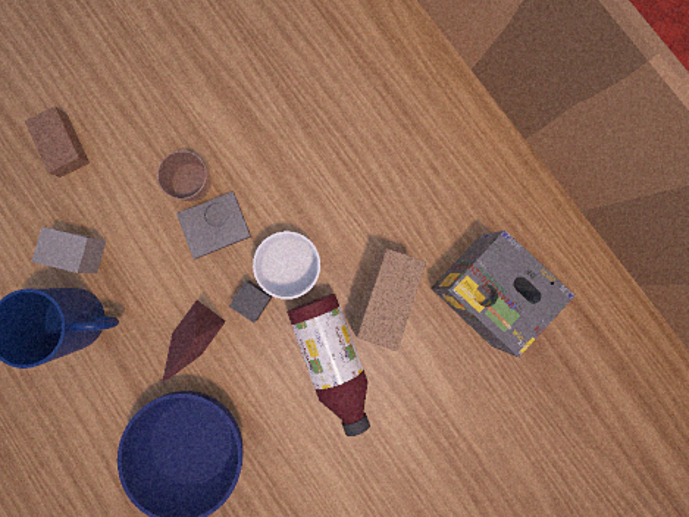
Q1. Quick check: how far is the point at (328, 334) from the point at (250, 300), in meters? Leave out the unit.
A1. 0.10

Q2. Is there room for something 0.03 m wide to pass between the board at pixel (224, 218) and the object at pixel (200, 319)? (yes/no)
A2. Yes

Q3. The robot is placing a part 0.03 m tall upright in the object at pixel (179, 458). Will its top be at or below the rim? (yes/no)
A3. Yes

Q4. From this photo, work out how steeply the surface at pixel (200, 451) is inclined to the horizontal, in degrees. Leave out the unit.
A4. 0

